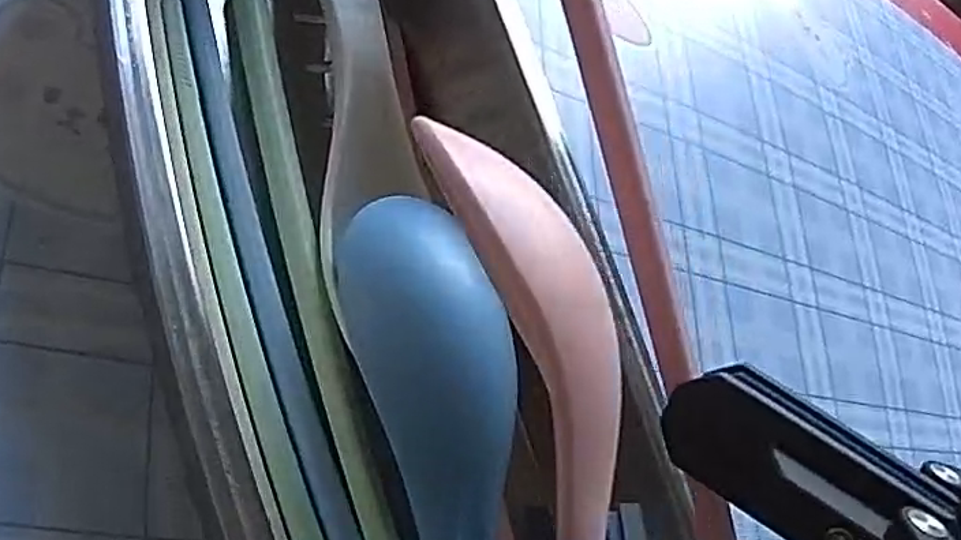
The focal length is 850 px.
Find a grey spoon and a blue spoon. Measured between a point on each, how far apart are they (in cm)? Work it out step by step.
Grey spoon: at (348, 30), depth ≈ 18.1 cm
Blue spoon: at (426, 344), depth ≈ 15.6 cm
Gap in the image plane ≈ 7.6 cm
Depth gap = 18.1 - 15.6 = 2.5 cm
Straight-line distance = √(gap in the image plane² + depth gap²) = √(7.6² + 2.5²) = 8.0 cm
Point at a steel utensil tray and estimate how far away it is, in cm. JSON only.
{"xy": [123, 4], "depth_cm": 12.5}
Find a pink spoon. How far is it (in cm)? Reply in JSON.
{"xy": [541, 288], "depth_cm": 11.5}
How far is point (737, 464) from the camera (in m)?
0.14
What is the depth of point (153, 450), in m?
0.15
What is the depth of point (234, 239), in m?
0.17
